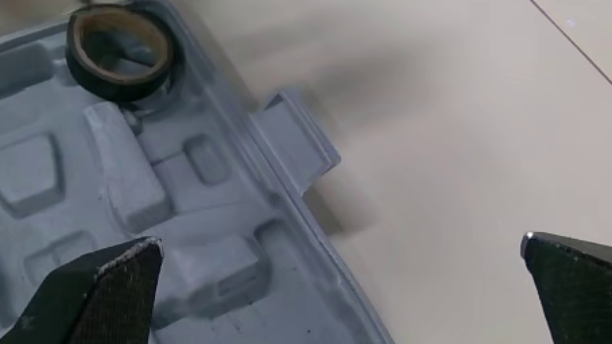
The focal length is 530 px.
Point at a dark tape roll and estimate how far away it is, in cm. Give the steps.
Pixel: (95, 23)
Opposite edges: (66, 53), (174, 53)
Size in pixels = 174 - 66 = 108 px
Actual size ≈ 4.4 cm
Depth = focal length * actual size / size in pixels = 530 * 4.4 / 108 = 21.6 cm
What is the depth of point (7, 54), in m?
0.221
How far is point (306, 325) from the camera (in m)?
0.192
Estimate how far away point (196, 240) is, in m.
0.198
